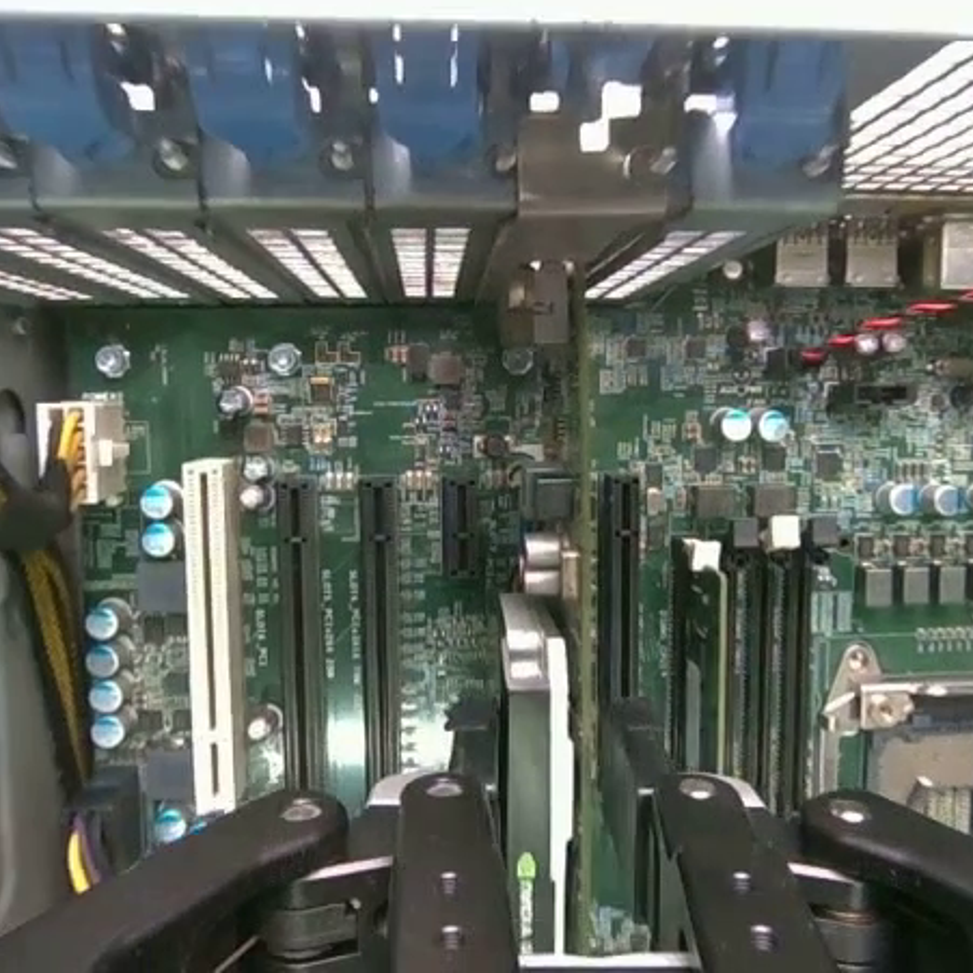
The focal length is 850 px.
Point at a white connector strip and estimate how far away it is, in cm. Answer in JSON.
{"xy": [210, 477], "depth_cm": 20.0}
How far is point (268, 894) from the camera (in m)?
0.089
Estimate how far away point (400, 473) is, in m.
0.218
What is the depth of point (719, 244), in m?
0.137
